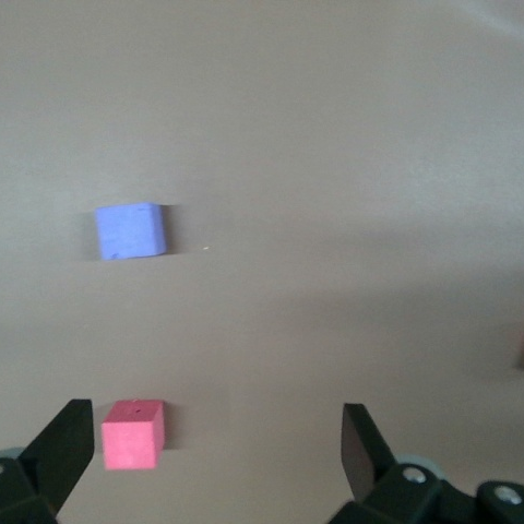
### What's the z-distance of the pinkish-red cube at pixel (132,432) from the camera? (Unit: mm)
around 495mm

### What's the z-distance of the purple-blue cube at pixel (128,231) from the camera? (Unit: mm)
around 467mm

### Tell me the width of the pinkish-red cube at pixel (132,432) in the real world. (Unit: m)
around 0.075m

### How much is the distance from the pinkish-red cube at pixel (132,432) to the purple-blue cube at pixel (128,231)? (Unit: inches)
around 9.3in

